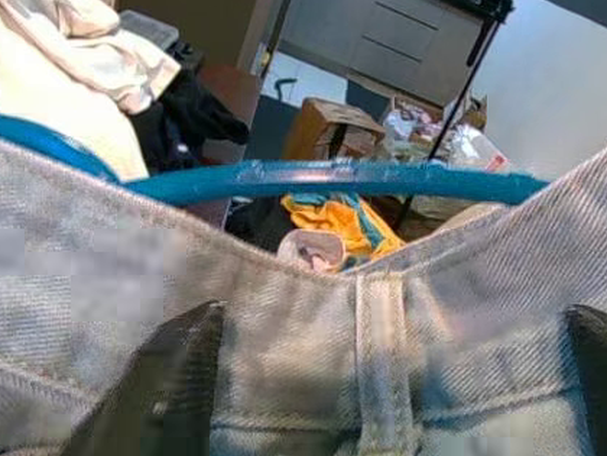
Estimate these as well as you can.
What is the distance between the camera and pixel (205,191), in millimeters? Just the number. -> 105
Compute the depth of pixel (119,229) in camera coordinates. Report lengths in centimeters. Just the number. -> 10.3
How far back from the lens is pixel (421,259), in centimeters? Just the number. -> 11.5
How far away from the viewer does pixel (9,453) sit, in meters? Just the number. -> 0.106
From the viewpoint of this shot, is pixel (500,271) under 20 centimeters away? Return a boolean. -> true
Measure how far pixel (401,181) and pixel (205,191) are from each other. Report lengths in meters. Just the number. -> 0.036
